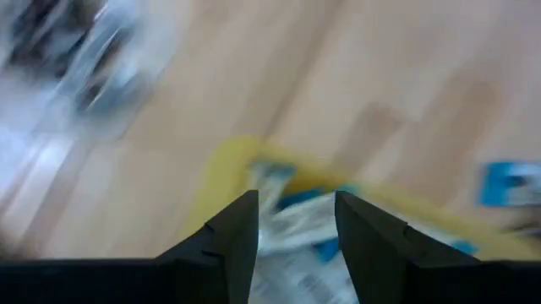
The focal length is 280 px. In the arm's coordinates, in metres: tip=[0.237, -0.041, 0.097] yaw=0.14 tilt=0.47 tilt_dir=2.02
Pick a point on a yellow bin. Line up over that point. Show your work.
Yellow bin: at (239, 150)
Spot straight below the gripper: (306, 192)
Error right in the image ~ -0.057 m
Error up in the image ~ 0.033 m
Image right, in the arm's axes = (cos(yaw), sin(yaw)) = (cos(0.14), sin(0.14)) = (0.990, 0.140)
Image up, in the arm's axes = (-sin(yaw), cos(yaw)) = (-0.140, 0.990)
Move = error right * image right + error up * image up = -0.057 * (0.990, 0.140) + 0.033 * (-0.140, 0.990) = (-0.061, 0.025) m
Target = tip + move = (0.237, -0.041) + (-0.061, 0.025) = (0.176, -0.016) m
Length of the move = sqrt((-0.061)**2 + 0.025**2) = 0.066 m
Lined up before moving (within 0.02 m)? 0.066 >= 0.02, so no
